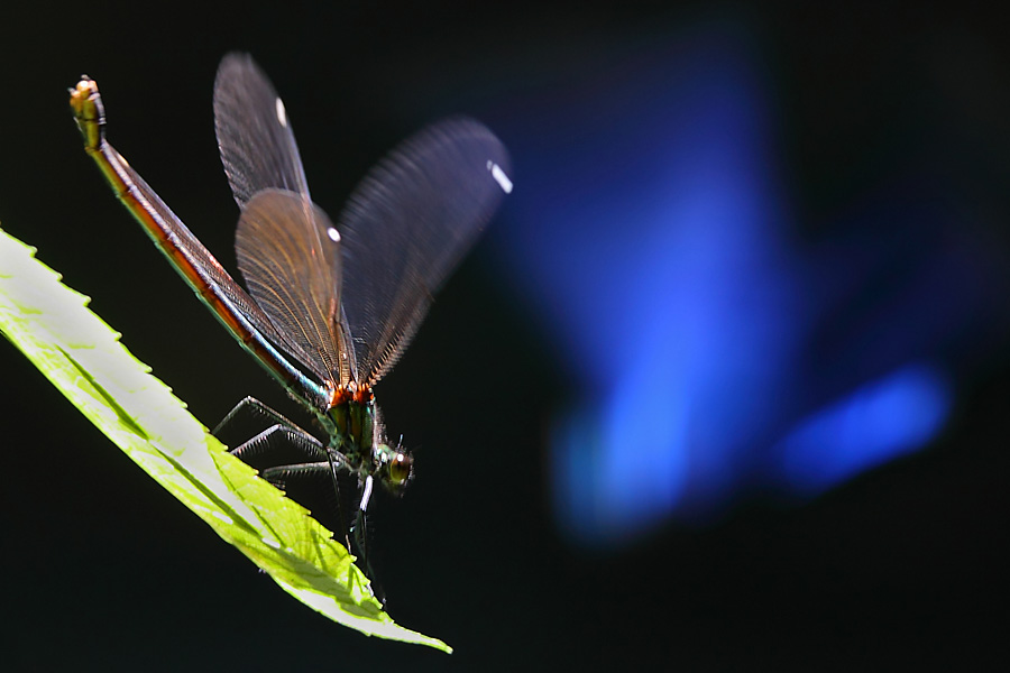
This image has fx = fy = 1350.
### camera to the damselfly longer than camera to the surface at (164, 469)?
yes

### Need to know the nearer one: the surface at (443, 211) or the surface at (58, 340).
The surface at (58, 340) sits closer.

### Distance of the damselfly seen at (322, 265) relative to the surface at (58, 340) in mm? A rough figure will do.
The distance is about 40 millimeters.

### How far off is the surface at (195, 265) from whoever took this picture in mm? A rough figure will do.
The depth is 123 millimeters.

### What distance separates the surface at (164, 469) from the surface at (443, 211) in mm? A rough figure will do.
It's about 49 millimeters.

